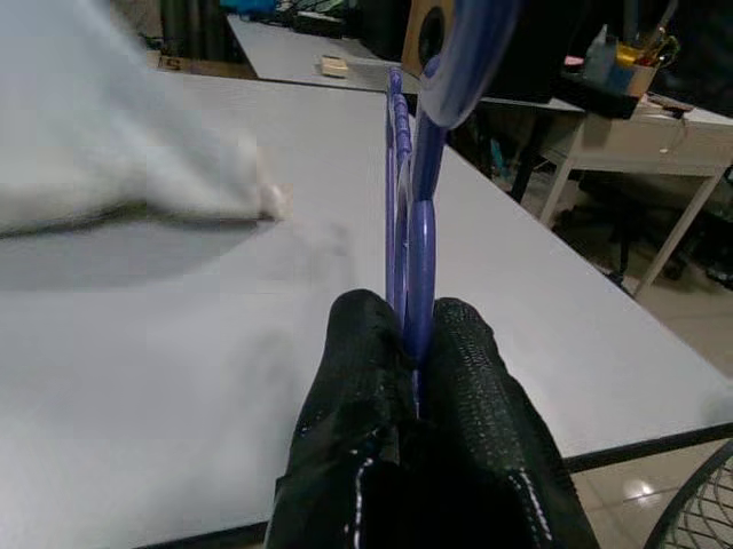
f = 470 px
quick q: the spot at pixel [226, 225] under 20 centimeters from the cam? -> nope
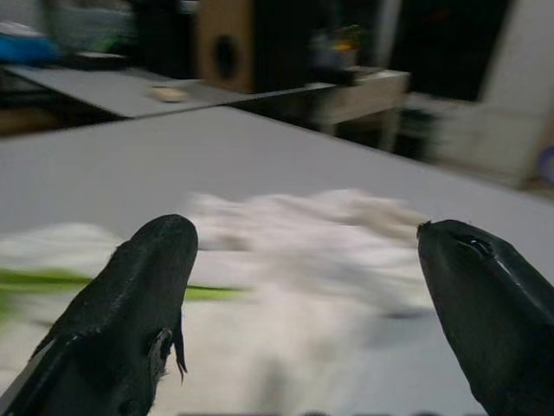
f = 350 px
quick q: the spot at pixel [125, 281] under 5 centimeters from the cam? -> nope
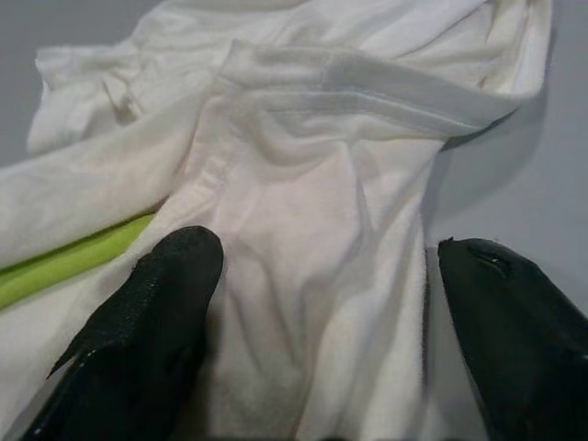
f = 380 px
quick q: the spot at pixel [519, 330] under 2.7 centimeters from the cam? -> nope
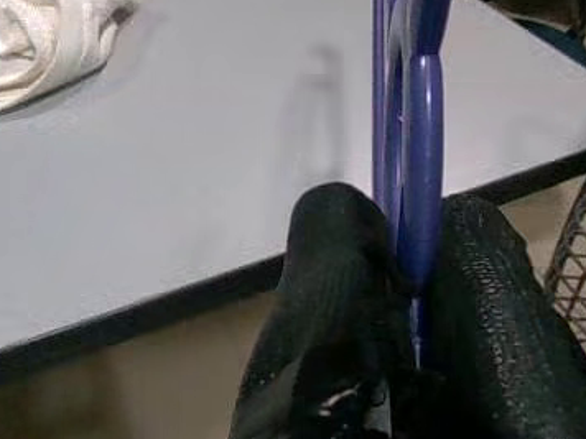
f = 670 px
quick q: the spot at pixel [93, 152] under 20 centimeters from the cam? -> nope
